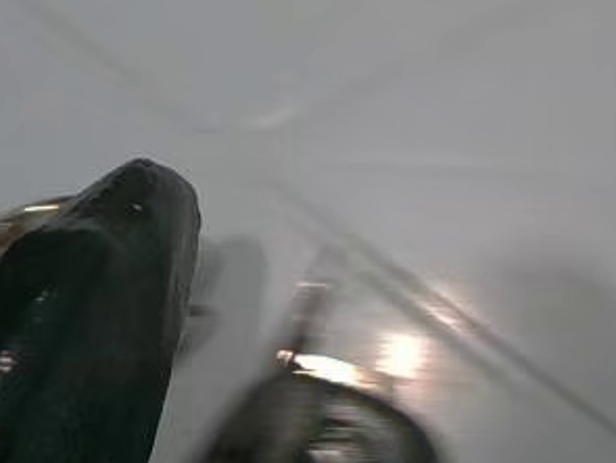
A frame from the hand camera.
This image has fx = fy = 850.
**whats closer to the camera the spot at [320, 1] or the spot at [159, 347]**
the spot at [159, 347]

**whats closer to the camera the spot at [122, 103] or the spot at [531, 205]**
the spot at [531, 205]

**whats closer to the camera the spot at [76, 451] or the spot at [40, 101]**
the spot at [76, 451]

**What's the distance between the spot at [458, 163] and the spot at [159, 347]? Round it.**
8cm

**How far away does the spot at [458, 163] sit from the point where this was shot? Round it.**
15cm

